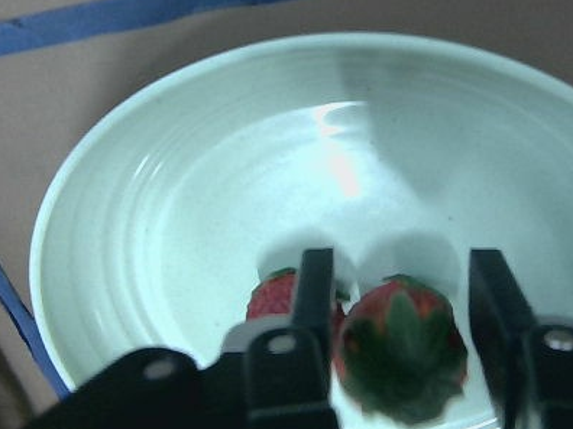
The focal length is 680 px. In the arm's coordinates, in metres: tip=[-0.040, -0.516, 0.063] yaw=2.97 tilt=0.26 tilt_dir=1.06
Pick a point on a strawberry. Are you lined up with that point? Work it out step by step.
Strawberry: at (400, 351)
Going straight down, the gripper lands at: (409, 201)
Offset right in the image: about -0.001 m
Offset up in the image: about -0.025 m
Image right, in the arm's axes = (cos(yaw), sin(yaw)) = (cos(2.97), sin(2.97)) = (-0.985, 0.171)
Image up, in the arm's axes = (-sin(yaw), cos(yaw)) = (-0.171, -0.985)
Move = offset right * image right + offset up * image up = -0.001 * (-0.985, 0.171) + (-0.025) * (-0.171, -0.985) = (0.005, 0.024) m
Goal = tip + move = (-0.040, -0.516) + (0.005, 0.024) = (-0.035, -0.492) m
Length of the move = sqrt(0.005^2 + 0.024^2) = 0.025 m
Lined up (within 0.02 m)? 0.025 >= 0.02, so no
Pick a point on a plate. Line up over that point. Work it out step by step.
Plate: at (407, 152)
Going straight down, the gripper lands at: (409, 201)
Offset right in the image: about -0.001 m
Offset up in the image: about 0.017 m
Image right, in the arm's axes = (cos(yaw), sin(yaw)) = (cos(2.97), sin(2.97)) = (-0.985, 0.171)
Image up, in the arm's axes = (-sin(yaw), cos(yaw)) = (-0.171, -0.985)
Move = offset right * image right + offset up * image up = -0.001 * (-0.985, 0.171) + 0.017 * (-0.171, -0.985) = (-0.002, -0.017) m
Goal = tip + move = (-0.040, -0.516) + (-0.002, -0.017) = (-0.042, -0.533) m
Length of the move = sqrt((-0.002)^2 + (-0.017)^2) = 0.017 m
Lined up before the move (within 0.02 m)? 0.017 < 0.02, so yes
